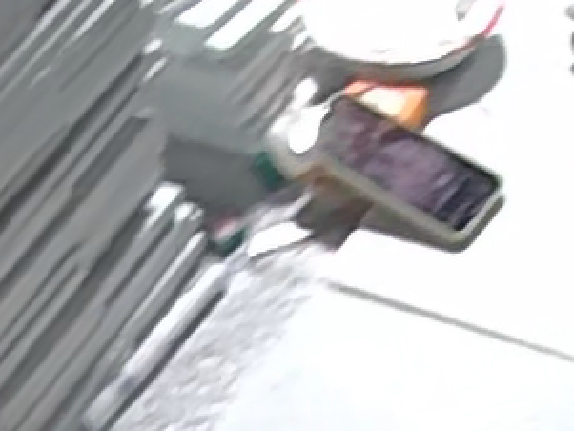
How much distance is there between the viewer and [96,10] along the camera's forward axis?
2.477 feet

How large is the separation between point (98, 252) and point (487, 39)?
42.2 centimetres

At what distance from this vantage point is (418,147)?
910 millimetres

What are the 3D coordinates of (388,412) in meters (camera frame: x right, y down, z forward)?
(0.063, 0.122, 0.769)

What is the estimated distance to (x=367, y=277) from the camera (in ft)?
2.811

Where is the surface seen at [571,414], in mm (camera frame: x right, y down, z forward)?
(174, 122, 748)

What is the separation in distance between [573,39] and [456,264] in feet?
0.897

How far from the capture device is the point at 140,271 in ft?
2.762

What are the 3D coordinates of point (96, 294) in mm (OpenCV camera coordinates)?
(-121, 50, 804)

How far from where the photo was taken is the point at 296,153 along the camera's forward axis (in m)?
0.928

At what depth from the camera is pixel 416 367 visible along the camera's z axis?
79.8cm

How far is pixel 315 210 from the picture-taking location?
900 mm

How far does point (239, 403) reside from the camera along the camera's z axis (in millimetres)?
789

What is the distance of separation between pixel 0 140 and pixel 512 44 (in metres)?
0.505

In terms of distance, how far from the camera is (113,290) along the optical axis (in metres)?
0.820
